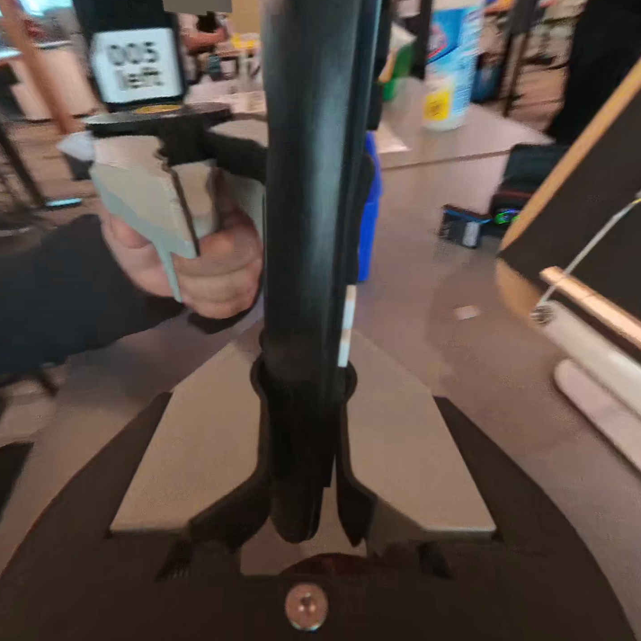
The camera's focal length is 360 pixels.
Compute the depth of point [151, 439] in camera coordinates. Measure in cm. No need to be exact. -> about 8cm
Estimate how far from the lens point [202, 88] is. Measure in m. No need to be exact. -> about 1.50m
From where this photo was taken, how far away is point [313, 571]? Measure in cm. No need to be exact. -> about 19cm
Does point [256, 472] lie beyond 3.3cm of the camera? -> yes
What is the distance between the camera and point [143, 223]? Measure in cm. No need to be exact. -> about 11cm
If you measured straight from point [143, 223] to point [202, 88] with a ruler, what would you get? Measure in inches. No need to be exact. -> about 66in
